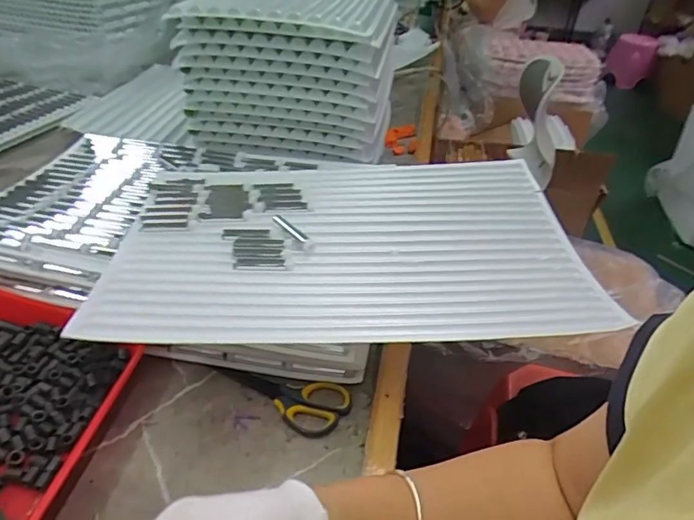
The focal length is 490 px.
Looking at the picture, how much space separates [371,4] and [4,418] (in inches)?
38.13

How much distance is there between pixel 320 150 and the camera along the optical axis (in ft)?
2.702

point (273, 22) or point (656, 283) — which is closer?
point (273, 22)

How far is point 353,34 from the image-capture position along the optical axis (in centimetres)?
69.4

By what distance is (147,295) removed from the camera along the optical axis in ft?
1.554

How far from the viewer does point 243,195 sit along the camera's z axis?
0.623 meters

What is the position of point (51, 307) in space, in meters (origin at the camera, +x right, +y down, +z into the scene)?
(-0.317, 0.051, 0.527)

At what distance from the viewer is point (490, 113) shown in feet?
6.890

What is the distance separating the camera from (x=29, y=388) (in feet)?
1.545

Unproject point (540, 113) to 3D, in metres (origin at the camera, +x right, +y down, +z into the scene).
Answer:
(0.487, -0.369, 1.241)

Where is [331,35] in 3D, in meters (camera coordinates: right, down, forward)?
(-0.023, -0.320, 0.704)

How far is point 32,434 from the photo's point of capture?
440 mm

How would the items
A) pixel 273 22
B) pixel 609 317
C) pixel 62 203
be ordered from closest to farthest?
pixel 609 317 < pixel 62 203 < pixel 273 22

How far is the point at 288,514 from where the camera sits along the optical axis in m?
0.254

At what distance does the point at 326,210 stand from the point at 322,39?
28.3cm

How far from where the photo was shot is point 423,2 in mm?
1944

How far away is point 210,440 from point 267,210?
0.867 ft

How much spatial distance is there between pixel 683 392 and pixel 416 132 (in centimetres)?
98.1

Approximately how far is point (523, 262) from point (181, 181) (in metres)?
0.440

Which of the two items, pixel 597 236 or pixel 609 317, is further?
pixel 597 236

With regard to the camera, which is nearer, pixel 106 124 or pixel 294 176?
pixel 294 176

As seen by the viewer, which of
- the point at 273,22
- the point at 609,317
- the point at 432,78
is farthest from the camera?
the point at 432,78

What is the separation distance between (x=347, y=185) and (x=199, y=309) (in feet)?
0.926
